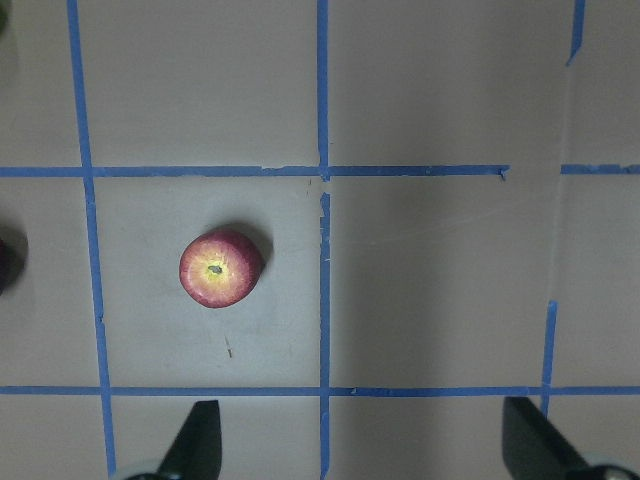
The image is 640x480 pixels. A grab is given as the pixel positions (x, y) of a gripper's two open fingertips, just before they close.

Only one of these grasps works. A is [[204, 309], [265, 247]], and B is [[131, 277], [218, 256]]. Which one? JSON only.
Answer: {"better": "A", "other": "finger_hits_object"}

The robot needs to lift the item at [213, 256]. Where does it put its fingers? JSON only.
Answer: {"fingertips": [[187, 233], [255, 298]]}

